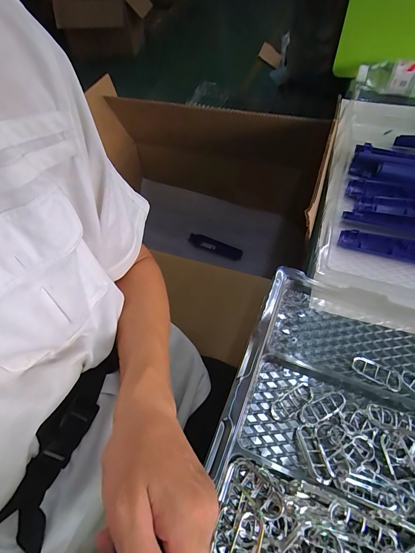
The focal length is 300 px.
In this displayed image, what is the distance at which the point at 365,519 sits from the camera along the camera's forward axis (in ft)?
0.822

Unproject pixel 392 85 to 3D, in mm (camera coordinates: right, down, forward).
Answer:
(408, -421, 660)

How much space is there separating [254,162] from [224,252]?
0.261 meters

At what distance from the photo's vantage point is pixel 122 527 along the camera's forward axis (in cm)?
17.8

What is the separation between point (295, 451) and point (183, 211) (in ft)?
2.398

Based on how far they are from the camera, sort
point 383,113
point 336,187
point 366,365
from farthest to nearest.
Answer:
point 383,113 → point 336,187 → point 366,365

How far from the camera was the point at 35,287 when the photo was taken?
239mm

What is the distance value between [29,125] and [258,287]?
433 mm

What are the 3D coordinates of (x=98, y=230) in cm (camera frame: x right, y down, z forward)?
(-10.4, -4.4, 28.6)

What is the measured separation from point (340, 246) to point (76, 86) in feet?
1.225

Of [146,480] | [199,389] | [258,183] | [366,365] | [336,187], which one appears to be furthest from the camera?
[258,183]

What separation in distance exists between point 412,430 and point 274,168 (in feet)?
2.133

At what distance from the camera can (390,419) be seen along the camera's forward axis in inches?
12.03

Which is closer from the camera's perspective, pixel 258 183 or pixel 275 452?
pixel 275 452

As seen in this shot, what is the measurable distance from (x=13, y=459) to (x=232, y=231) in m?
0.751

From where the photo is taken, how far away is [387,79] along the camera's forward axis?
65.6 centimetres

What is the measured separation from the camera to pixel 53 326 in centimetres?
26.0

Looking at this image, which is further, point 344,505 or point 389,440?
point 389,440

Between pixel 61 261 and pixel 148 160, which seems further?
pixel 148 160

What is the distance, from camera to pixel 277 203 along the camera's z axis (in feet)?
2.939

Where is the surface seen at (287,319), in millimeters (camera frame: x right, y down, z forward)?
(101, 54, 379)

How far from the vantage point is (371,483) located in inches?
10.60

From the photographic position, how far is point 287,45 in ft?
4.935
